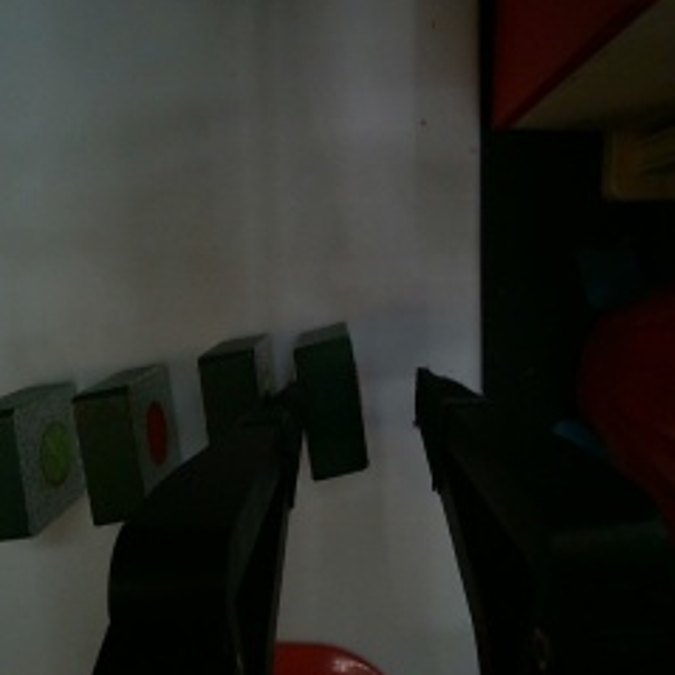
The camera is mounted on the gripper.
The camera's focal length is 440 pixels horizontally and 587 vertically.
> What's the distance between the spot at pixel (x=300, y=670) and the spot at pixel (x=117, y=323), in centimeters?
13.7 centimetres.
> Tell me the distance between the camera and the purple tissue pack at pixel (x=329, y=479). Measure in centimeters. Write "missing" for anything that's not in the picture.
missing
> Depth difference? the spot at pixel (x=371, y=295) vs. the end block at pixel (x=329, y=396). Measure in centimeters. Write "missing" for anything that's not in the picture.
2.5 centimetres.
